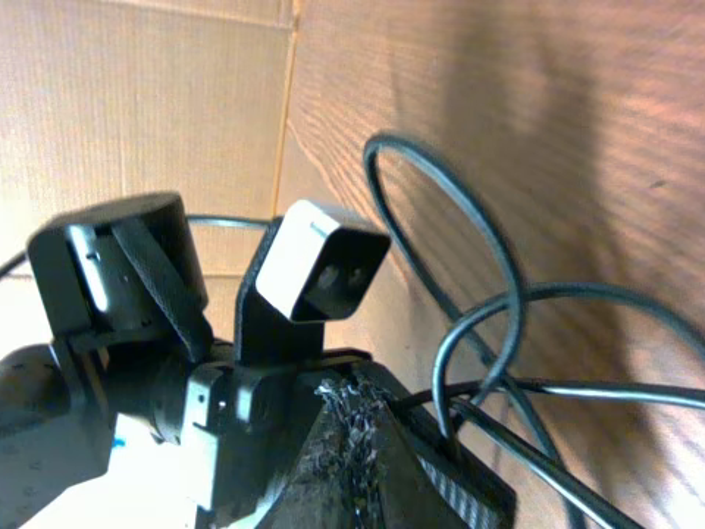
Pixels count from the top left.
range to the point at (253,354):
20 cm
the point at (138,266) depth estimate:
21 cm
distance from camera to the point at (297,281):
18 cm
